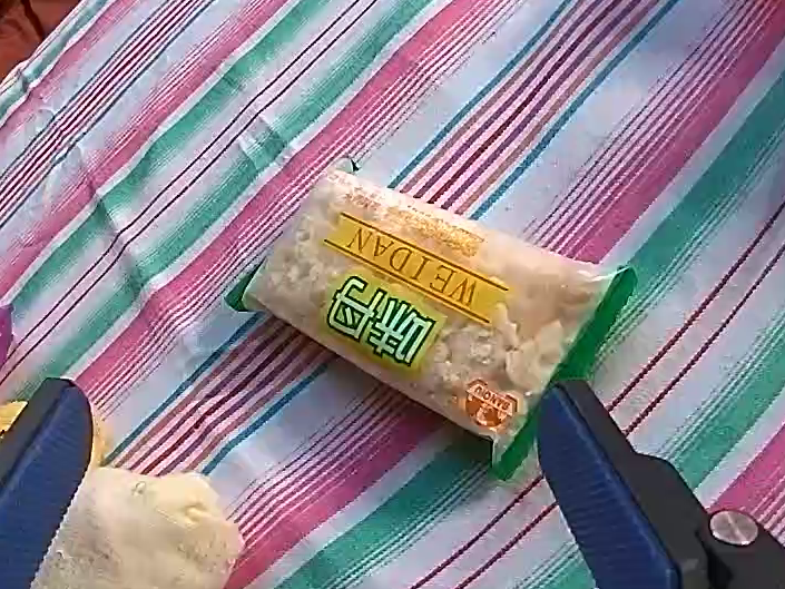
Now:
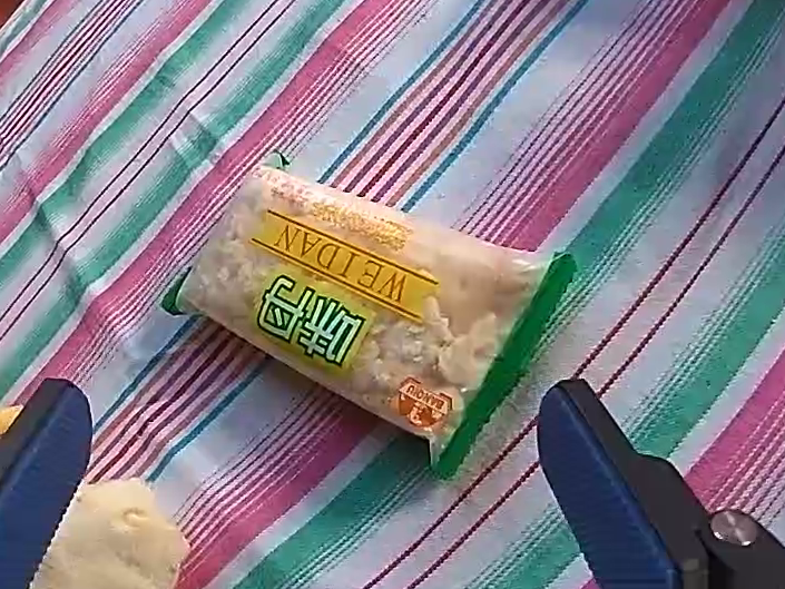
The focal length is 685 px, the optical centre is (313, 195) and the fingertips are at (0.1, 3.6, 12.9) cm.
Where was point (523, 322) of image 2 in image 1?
[587, 331]
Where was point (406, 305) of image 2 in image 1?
[476, 310]
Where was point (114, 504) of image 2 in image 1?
[173, 497]
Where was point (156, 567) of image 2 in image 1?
[211, 560]
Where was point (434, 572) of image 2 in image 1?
[487, 571]
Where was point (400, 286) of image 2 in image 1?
[470, 292]
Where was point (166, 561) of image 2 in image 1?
[221, 555]
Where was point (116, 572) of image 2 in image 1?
[169, 564]
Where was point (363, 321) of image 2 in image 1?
[434, 324]
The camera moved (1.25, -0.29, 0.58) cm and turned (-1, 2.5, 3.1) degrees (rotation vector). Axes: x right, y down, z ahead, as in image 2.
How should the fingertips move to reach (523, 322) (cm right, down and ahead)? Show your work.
Match in image 1: (587, 331)
Lens distortion: too large to triangulate
Depth ~ 15.5 cm
Right of the camera ~ 5.0 cm
Down from the camera ~ 3.0 cm
From the fingertips = (right, down, depth) - fingertips = (5.0, 3.0, 15.5) - (0.1, 3.6, 12.9) = (4.9, -0.6, 2.6) cm
Is that point where the fingertips would close? no
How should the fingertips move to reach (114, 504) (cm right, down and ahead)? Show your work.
Match in image 1: (173, 497)
Lens distortion: too large to triangulate
Depth ~ 16.6 cm
Right of the camera ~ -5.4 cm
Down from the camera ~ 8.3 cm
From the fingertips = (right, down, depth) - fingertips = (-5.4, 8.3, 16.6) - (0.1, 3.6, 12.9) = (-5.5, 4.7, 3.7) cm
Is that point where the fingertips would close? no
